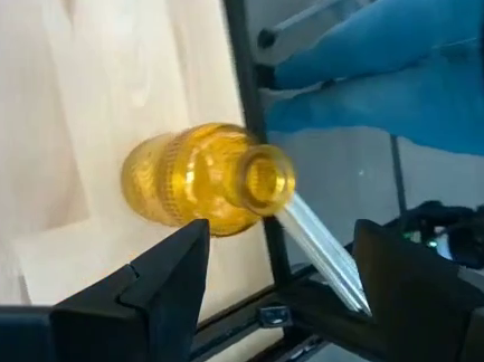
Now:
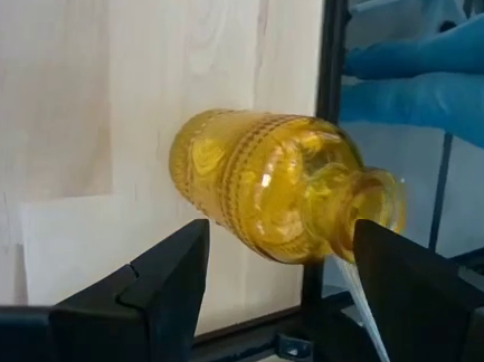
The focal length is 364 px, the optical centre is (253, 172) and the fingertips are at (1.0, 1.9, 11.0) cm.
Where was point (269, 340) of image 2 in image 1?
[252, 315]
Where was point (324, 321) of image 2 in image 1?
[296, 290]
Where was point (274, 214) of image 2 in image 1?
[206, 203]
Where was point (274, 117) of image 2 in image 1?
[188, 130]
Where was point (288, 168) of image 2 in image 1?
[206, 163]
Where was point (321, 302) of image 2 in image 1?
[291, 277]
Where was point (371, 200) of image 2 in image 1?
[264, 170]
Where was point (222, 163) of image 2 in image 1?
[157, 174]
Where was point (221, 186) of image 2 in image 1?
[161, 192]
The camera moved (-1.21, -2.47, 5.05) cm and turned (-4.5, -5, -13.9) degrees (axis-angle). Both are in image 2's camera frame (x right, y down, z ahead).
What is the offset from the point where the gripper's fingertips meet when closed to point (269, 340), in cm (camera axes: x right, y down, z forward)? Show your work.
In image 1: (252, 315)
Lens distortion: small
Without the rotation = (252, 315) rotated by (4.5, 5, 13.9) degrees = (253, 283)
Disparity in y = 283 - 340 = -57 px
Pixels from centre = 283 - 172 = 111 px
Depth = (focal length * move down - pixels from centre * move ahead) / disparity = (364 * (-2.47) - 111 * 5.05) / (-57) = (-899.08 - 560.55) / (-57) = -1459.63 / (-57) = 25.6 cm
Right of the camera = (x - centre x) * depth / focal length = (269 - 253) * 25.6 / 364 = 1.1 cm
Down from the camera = (y - centre y) * depth / focal length = (340 - 172) * 25.6 / 364 = 11.8 cm
From the fingertips = (right, down, depth) - fingertips = (1.1, 11.8, 25.6) - (1.0, 1.9, 11.0) = (0.1, 9.9, 14.6) cm
Between the fingers? no
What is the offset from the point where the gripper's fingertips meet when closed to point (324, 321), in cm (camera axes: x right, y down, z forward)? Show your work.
In image 1: (296, 290)
Lens distortion: small
Without the rotation = (296, 290) rotated by (4.5, 5, 13.9) degrees = (301, 271)
Disparity in y = 271 - 321 = -50 px
Pixels from centre = 271 - 172 = 99 px
Depth = (focal length * move down - pixels from centre * move ahead) / disparity = (364 * (-2.47) - 99 * 5.05) / (-50) = (-899.08 - 499.95) / (-50) = -1399.03 / (-50) = 28.0 cm
Right of the camera = (x - centre x) * depth / focal length = (324 - 253) * 28.0 / 364 = 5.5 cm
Down from the camera = (y - centre y) * depth / focal length = (321 - 172) * 28.0 / 364 = 11.5 cm
From the fingertips = (right, down, depth) - fingertips = (5.5, 11.5, 28.0) - (1.0, 1.9, 11.0) = (4.5, 9.6, 17.0) cm
Between the fingers? no
